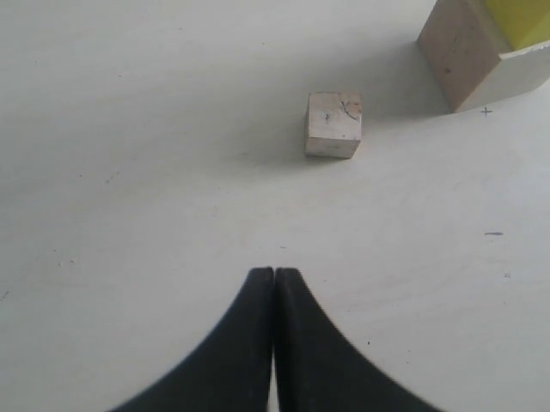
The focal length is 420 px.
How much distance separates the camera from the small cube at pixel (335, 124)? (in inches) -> 12.5
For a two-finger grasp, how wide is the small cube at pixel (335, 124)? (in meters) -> 0.041
